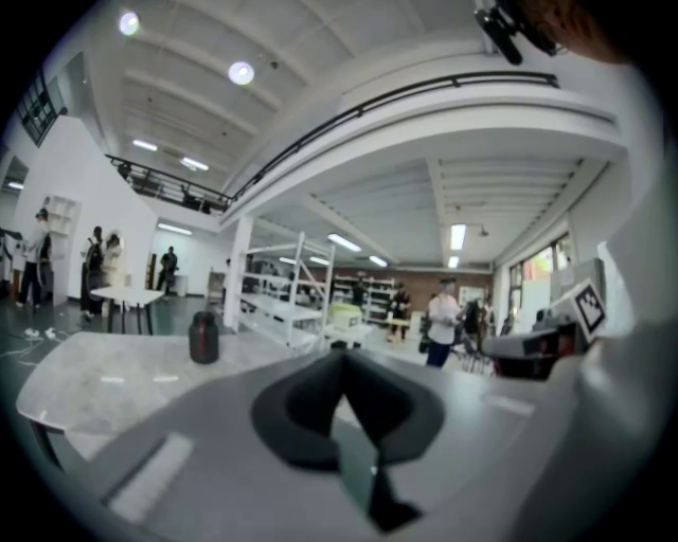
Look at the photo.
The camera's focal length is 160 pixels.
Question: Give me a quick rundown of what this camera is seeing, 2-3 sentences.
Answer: A fisheye view over a table in a large white-walled indoor space, with dark gripper fingers in the foreground and a dark jar-like container on the tabletop. Several people are standing around in the background near shelving racks and other tables. A railed upper level runs above the room.

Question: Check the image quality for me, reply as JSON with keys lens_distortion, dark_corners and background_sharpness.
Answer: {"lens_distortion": "strong fisheye", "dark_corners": true, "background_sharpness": "soft"}

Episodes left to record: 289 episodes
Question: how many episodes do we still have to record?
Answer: There are 289 episodes left to record.

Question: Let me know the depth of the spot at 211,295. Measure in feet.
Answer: about 16 ft

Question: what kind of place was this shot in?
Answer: It's a big open indoor workspace with white walls and a railed mezzanine.

